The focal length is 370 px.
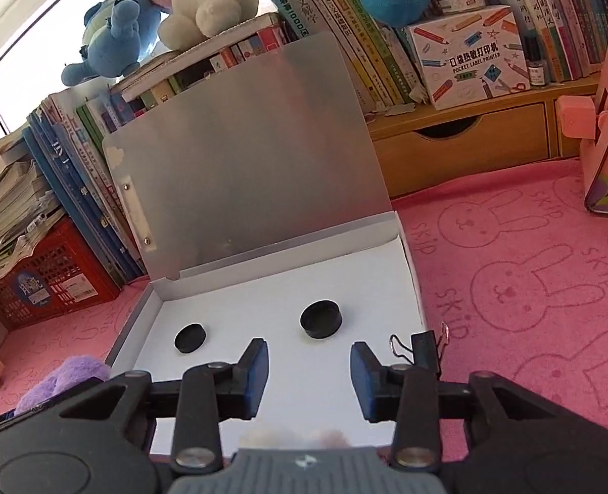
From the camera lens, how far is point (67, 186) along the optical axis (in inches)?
17.19

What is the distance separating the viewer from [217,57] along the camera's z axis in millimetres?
383

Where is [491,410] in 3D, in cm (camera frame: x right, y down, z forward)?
(4.0, 3.5, 6.8)

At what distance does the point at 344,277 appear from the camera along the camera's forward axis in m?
0.35

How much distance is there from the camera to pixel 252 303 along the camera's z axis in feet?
1.21

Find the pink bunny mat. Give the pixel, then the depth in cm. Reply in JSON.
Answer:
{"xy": [564, 301], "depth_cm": 23.1}

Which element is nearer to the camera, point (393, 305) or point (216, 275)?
point (393, 305)

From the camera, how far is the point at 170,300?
434mm

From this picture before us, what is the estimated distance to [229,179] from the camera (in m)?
0.41

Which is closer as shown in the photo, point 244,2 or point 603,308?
point 603,308

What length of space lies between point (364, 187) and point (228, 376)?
306mm

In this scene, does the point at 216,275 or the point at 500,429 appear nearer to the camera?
the point at 500,429

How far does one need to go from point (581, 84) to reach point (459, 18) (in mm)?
162

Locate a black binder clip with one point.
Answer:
(425, 344)

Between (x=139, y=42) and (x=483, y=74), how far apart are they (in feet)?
1.41

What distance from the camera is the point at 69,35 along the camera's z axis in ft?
1.73

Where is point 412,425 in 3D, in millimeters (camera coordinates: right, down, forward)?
(21, 35, 66)

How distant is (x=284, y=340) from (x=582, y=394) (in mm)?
236

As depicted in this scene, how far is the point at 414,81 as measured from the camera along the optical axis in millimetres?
403

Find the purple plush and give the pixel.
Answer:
[69,379]
